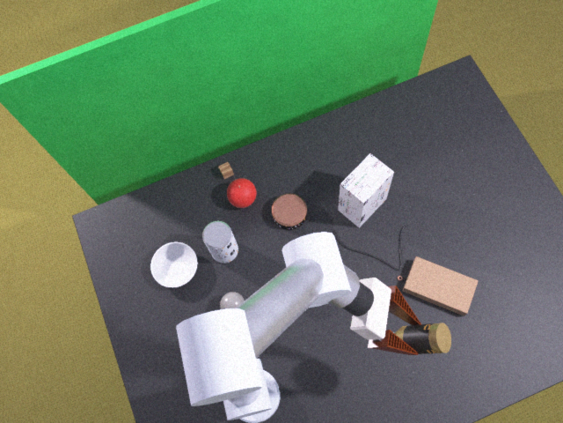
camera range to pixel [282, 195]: 1.43 meters
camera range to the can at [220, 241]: 1.31 meters
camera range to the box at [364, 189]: 1.29 meters
